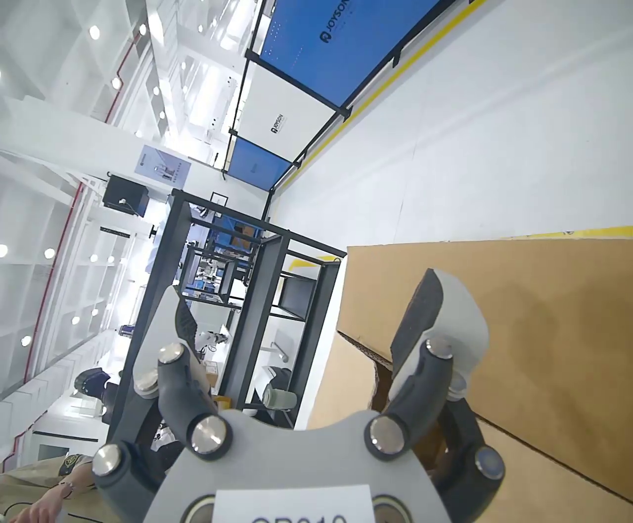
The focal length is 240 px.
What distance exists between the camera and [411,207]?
1326 millimetres

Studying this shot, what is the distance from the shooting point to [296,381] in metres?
1.19

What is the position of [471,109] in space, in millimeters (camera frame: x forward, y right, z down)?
(1141, 829, -796)

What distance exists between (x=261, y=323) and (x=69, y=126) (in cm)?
458.2

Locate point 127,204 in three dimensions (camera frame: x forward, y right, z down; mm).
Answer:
(3491, -2640, -909)

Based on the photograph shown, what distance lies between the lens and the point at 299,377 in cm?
118.1

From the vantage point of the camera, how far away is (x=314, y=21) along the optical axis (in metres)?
1.70

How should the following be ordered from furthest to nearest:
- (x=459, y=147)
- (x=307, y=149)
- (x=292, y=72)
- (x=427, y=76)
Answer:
(x=307, y=149), (x=292, y=72), (x=427, y=76), (x=459, y=147)

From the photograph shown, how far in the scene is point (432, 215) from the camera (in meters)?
1.19

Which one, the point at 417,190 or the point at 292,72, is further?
the point at 292,72

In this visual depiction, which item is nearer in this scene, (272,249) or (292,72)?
(272,249)

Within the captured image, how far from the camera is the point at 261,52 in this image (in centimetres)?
204.1

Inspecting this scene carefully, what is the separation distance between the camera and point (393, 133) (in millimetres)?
1703

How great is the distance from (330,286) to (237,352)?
0.51 metres

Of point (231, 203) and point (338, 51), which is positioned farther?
point (231, 203)

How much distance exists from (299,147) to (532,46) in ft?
8.70

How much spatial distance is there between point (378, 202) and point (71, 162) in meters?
4.29

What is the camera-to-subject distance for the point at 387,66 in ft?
6.83

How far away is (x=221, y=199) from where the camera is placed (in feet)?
12.09

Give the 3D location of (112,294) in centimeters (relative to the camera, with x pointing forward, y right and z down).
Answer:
(543.1, -441.1, 62.1)

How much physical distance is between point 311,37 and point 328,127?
103.6cm

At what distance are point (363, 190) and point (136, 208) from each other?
11.225 feet

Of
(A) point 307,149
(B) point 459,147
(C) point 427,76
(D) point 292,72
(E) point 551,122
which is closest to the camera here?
(E) point 551,122
